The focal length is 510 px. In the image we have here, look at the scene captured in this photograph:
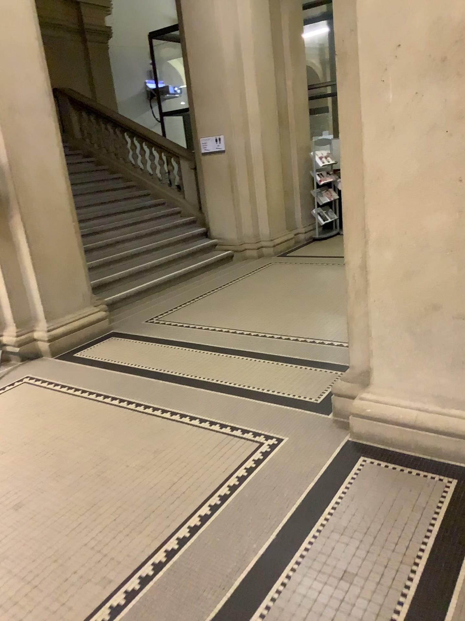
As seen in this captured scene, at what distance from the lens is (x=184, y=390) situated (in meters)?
3.71

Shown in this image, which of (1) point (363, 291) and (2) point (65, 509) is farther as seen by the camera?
(1) point (363, 291)

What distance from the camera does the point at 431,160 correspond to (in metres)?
2.30

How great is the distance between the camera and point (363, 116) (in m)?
2.47

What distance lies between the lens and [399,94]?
7.52 feet

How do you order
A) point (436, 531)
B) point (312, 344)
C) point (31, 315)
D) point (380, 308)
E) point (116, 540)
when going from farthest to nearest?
1. point (31, 315)
2. point (312, 344)
3. point (380, 308)
4. point (116, 540)
5. point (436, 531)

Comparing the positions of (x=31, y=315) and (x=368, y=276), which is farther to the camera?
(x=31, y=315)

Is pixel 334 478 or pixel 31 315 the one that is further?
pixel 31 315

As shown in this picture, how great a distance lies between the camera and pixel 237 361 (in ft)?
13.5

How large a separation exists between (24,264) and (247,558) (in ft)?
11.2

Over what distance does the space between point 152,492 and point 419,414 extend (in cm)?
142

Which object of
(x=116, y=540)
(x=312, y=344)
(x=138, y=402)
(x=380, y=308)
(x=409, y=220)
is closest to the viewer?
(x=116, y=540)

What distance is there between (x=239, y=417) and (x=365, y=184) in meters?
1.60

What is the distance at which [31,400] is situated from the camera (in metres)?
3.82

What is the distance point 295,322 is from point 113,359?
1648 millimetres

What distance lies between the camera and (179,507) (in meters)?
2.45

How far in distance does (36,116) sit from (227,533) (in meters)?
3.80

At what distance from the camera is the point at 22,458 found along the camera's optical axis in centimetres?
304

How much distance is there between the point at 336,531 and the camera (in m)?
2.19

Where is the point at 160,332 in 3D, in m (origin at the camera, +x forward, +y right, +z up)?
(5.00, -0.70, -0.28)

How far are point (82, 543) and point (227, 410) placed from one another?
51.0 inches

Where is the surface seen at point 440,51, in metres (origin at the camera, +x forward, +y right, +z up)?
(2.15, 0.88, 1.06)

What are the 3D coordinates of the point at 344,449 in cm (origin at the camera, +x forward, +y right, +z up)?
(279, 61, -79)
